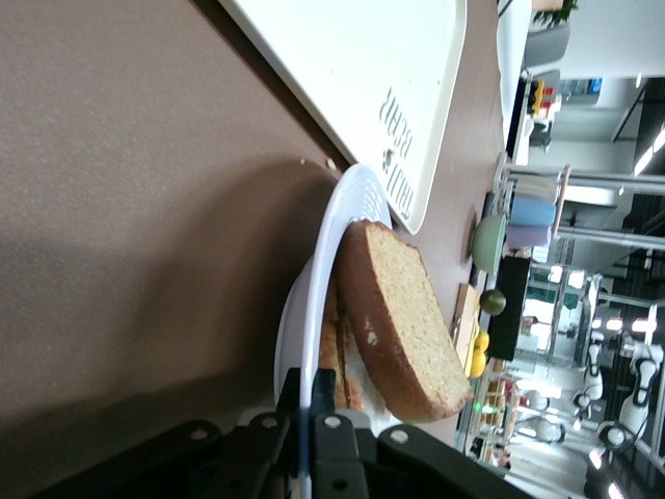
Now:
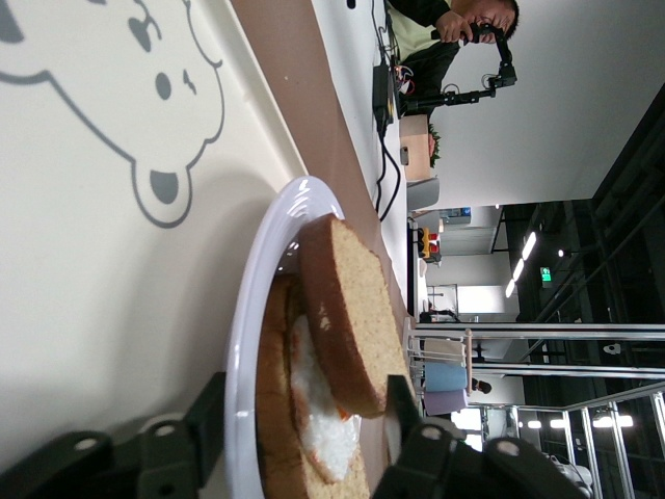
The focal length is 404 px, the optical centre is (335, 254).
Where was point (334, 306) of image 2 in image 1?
moved
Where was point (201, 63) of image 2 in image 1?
out of view
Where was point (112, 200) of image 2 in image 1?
out of view
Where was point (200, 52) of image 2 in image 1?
out of view
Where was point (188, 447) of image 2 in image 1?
on the gripper
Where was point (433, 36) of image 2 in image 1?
out of view
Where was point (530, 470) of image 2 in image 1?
on the gripper
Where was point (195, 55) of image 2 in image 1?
out of view
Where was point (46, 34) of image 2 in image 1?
out of view
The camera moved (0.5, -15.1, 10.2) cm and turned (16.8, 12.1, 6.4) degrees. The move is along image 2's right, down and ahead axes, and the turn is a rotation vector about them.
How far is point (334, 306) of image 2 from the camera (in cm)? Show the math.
In image 1: it moved, so can't triangulate
Depth by eye ≈ 18.4 cm
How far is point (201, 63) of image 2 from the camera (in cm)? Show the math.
In image 1: out of view, so can't triangulate
Depth by eye ≈ 18.2 cm
